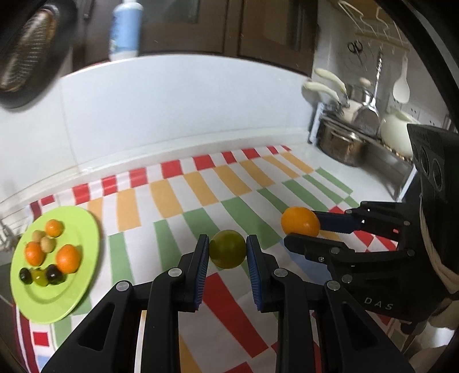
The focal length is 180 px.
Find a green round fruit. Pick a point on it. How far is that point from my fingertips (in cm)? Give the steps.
Where the fingertips would meet: at (227, 240), depth ≈ 13.1 cm
Green round fruit: at (227, 248), depth ≈ 11.6 cm
Ahead = object depth - fingertip depth = 11.6 - 13.1 = -1.5 cm
Right of the fingertips ≈ 0.0 cm
Down from the fingertips ≈ 0.1 cm
Total distance = sqrt(ahead^2 + right^2 + down^2) = sqrt((-1.5)^2 + 0.0^2 + 0.1^2) = 1.5 cm
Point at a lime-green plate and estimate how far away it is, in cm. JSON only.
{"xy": [83, 229], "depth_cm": 20.2}
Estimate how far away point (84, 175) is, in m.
0.27
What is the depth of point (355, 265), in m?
0.09
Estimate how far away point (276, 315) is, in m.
0.16
